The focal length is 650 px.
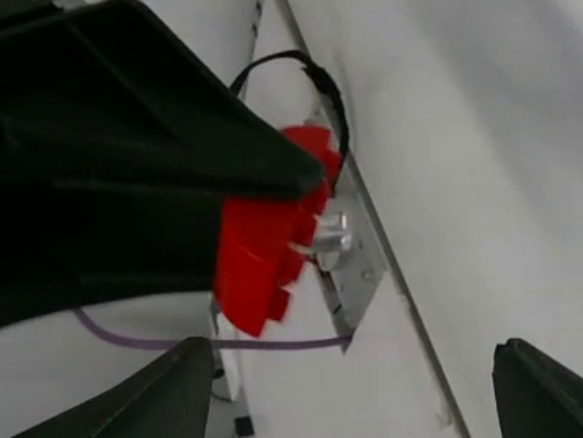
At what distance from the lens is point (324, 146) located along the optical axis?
0.193 meters

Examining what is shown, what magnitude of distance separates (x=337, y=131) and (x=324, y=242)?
0.096 meters

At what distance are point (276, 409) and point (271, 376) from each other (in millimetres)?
41

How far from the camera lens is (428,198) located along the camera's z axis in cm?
43.2

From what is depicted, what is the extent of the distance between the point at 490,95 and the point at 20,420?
1259 millimetres

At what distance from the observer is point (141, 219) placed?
0.209 metres

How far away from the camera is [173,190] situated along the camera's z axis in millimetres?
173

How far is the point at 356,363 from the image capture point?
549 millimetres

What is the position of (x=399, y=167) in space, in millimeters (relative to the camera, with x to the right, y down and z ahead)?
(80, -38, 474)

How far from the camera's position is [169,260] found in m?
0.200

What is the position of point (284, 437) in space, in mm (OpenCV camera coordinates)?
(-7, 264, 770)

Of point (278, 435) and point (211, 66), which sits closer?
point (278, 435)

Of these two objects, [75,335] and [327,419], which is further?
[75,335]

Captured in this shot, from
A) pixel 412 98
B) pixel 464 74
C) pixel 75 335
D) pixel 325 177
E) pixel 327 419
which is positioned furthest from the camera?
pixel 75 335

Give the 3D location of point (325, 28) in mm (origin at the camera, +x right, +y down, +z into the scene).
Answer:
(33, -175, 603)

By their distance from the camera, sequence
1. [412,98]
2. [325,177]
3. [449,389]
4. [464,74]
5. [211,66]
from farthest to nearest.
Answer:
1. [211,66]
2. [412,98]
3. [449,389]
4. [464,74]
5. [325,177]

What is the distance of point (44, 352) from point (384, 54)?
95.0cm

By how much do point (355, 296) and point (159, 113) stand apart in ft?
1.254

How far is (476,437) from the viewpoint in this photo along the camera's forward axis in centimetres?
38.6

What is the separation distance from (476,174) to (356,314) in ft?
0.671

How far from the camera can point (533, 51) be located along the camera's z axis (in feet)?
1.066

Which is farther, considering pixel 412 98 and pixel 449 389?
pixel 412 98

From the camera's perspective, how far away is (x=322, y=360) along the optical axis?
62.6 cm
